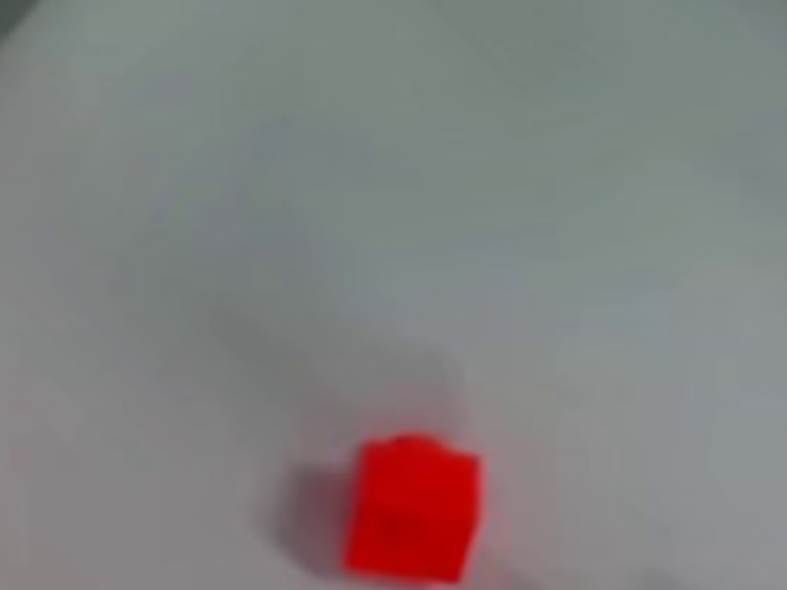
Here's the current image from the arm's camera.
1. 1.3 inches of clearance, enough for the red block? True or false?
True.
